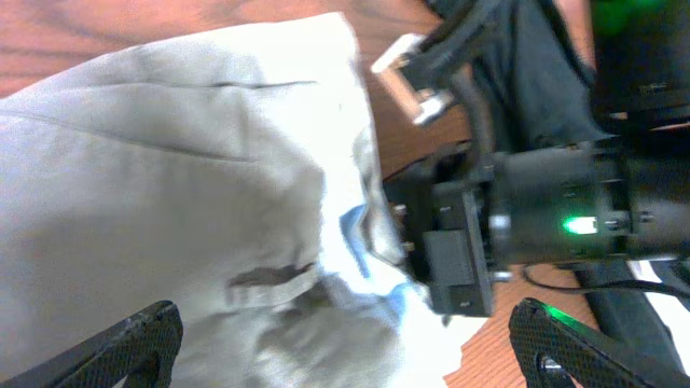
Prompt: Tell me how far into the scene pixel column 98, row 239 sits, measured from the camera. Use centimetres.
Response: ~18.0 cm

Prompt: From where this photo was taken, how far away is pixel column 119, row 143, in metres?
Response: ~0.199 m

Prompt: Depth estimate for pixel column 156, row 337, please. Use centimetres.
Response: ~8.4 cm

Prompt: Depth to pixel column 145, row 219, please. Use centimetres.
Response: ~19.3 cm

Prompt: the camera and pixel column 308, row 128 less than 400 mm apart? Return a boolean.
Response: true

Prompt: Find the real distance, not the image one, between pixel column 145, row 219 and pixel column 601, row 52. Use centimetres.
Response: ~23.2 cm

